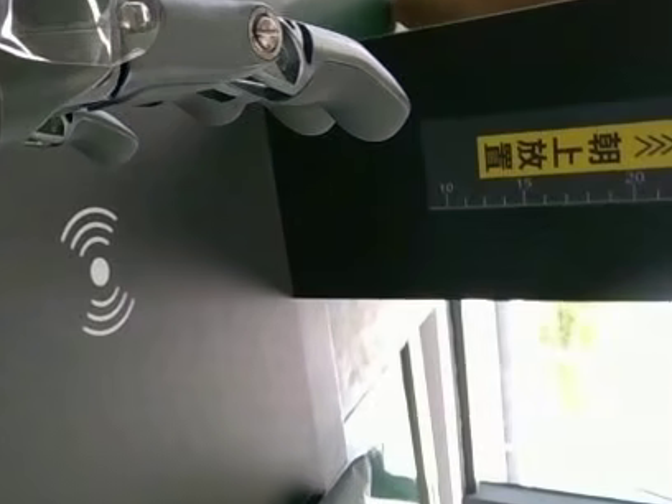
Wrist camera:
Q: Less than 10 centimetres from the camera: is that where point <603, 12> is? Format: JSON
A: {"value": false}
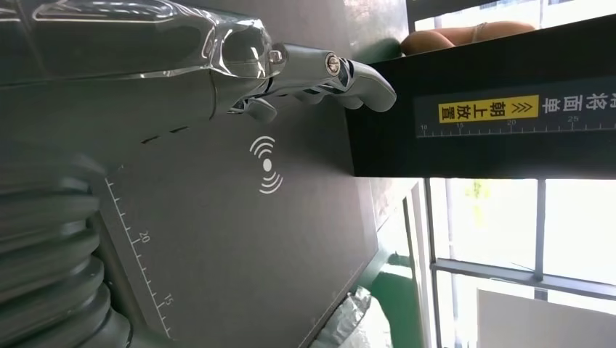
Q: Less than 8 centimetres from the camera: is that where point <130, 313> is? Format: JSON
A: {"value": false}
